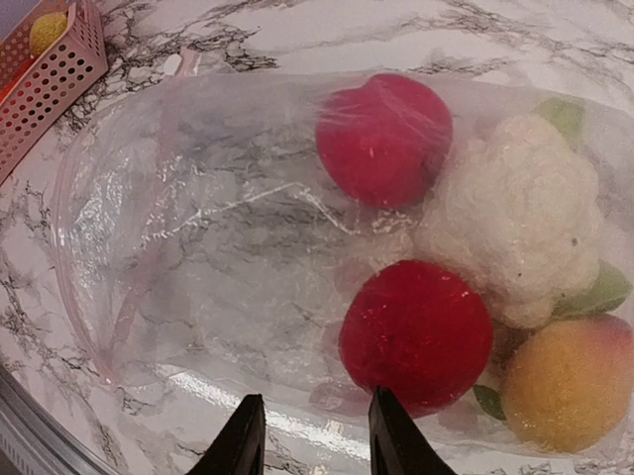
Q1. If the robot turns its camera a little to the left, does the large red fruit at (417, 335) move toward the middle of the view?
A1. no

Q2. Suppose the arm on whichever side of the frame is closer handles the large red fruit at (417, 335). Is that the right-side arm?
A2. yes

